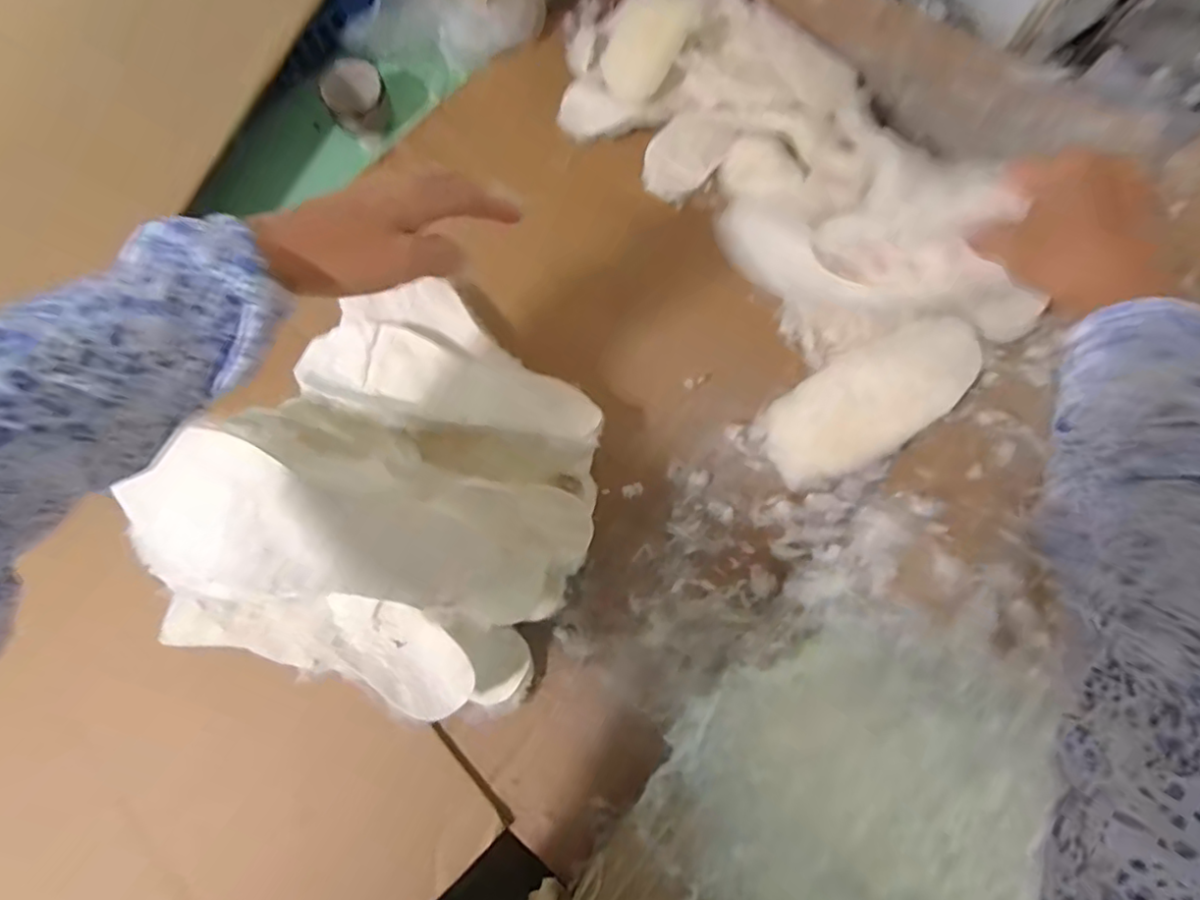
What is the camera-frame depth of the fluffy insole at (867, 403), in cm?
52.5
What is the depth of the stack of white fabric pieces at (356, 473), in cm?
48.0
